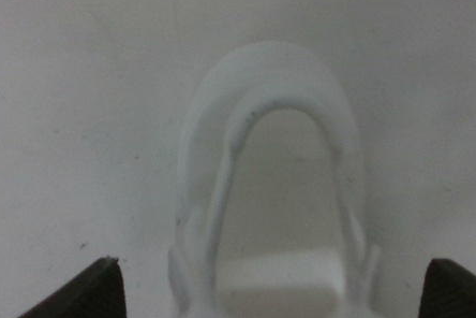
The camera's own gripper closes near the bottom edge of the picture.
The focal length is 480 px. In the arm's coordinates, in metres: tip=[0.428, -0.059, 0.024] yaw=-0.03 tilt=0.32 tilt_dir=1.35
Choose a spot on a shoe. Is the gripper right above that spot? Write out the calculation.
Shoe: at (271, 201)
Going straight down, the gripper lands at: (258, 277)
Error right in the picture ≈ 0.003 m
Error up in the picture ≈ 0.022 m
Picture right, in the arm's axes = (cos(yaw), sin(yaw)) = (cos(-0.03), sin(-0.03)) = (1.000, -0.030)
Picture up, in the arm's axes = (-sin(yaw), cos(yaw)) = (0.030, 1.000)
Move = error right × picture right + error up × picture up = 0.003 × (1.000, -0.030) + 0.022 × (0.030, 1.000) = (0.004, 0.022) m
New position = tip + move = (0.428, -0.059) + (0.004, 0.022) = (0.432, -0.037) m
Distance to move = √(0.004² + 0.022²) = 0.022 m
Lined up (within 0.02 m)? 0.022 ≥ 0.02, so no
